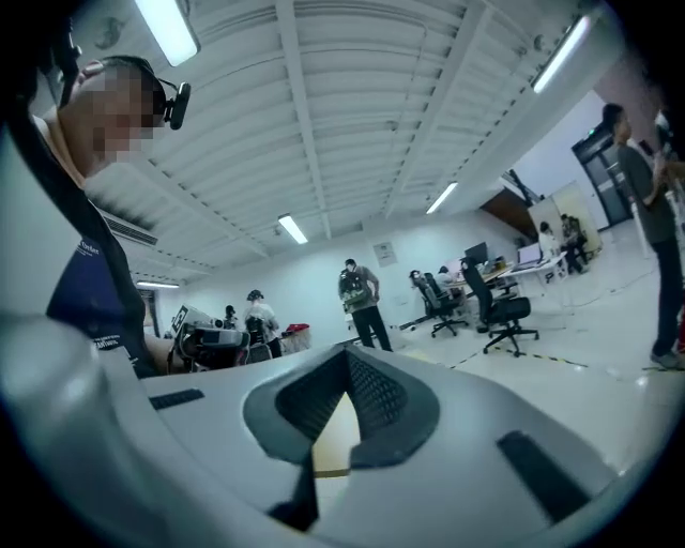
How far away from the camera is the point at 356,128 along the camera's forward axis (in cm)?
160.3

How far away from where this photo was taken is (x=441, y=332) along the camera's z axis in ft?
8.58

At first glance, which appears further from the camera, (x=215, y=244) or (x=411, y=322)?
(x=411, y=322)

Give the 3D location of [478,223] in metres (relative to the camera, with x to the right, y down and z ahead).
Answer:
(4.416, -1.471, 4.349)

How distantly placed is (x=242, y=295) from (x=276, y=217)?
2.45m

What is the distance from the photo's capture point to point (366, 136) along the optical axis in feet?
5.71

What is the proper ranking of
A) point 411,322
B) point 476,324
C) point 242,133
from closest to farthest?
point 242,133, point 476,324, point 411,322

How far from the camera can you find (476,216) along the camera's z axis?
440.6 centimetres

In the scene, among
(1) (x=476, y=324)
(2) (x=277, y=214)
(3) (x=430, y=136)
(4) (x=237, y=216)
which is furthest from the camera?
(2) (x=277, y=214)

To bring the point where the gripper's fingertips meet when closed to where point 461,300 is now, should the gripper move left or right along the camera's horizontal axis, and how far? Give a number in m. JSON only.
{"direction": "right", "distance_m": 2.551}

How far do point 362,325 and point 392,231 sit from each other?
289.4cm

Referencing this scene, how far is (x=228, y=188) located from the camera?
1.87 meters

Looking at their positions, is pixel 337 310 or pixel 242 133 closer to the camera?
pixel 242 133

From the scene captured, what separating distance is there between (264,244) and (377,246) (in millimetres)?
2921

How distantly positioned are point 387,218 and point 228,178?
370.9 cm

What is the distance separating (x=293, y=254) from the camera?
4.18 metres

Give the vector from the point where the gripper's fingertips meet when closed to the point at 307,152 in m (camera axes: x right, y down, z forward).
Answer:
(-0.417, -1.350, 1.464)

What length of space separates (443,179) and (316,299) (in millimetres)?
4146

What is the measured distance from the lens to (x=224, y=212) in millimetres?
2279

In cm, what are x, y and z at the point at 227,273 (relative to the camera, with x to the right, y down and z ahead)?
(-337.9, 16.8, 403.4)

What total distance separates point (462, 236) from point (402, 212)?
2.00m

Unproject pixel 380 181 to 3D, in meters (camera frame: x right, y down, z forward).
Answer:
(0.653, -1.605, 2.765)

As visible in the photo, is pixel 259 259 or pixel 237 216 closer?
pixel 237 216

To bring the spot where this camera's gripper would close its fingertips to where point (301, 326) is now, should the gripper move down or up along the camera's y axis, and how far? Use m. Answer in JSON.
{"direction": "down", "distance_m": 1.390}

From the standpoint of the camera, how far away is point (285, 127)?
4.441 feet

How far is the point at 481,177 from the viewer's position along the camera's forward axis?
2.78 meters

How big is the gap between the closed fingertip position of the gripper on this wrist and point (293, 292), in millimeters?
4125
